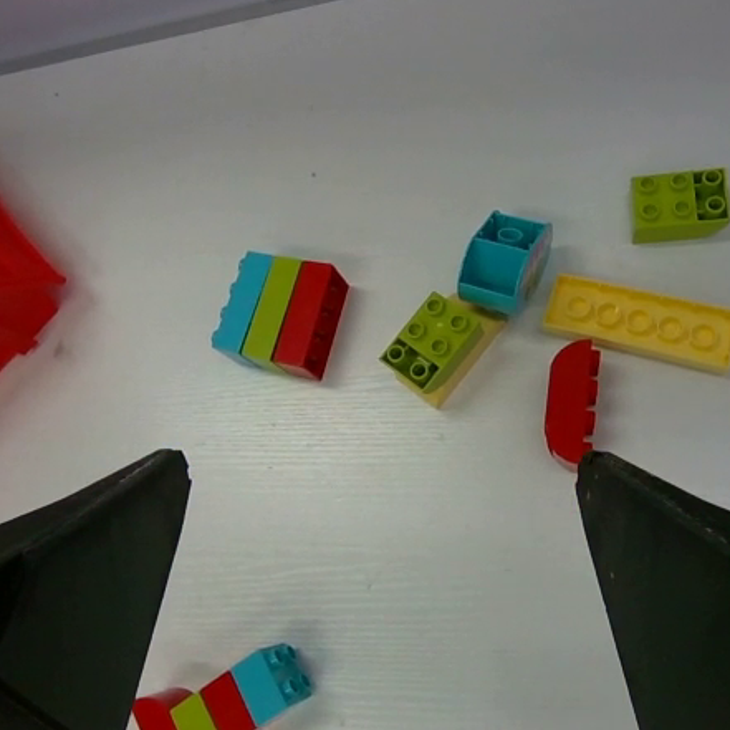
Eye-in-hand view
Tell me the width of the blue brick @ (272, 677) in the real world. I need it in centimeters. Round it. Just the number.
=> 3
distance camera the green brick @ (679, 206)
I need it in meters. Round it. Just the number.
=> 0.34
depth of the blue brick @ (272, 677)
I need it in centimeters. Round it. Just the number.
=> 32
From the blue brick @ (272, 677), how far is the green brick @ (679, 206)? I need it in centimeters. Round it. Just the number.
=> 32
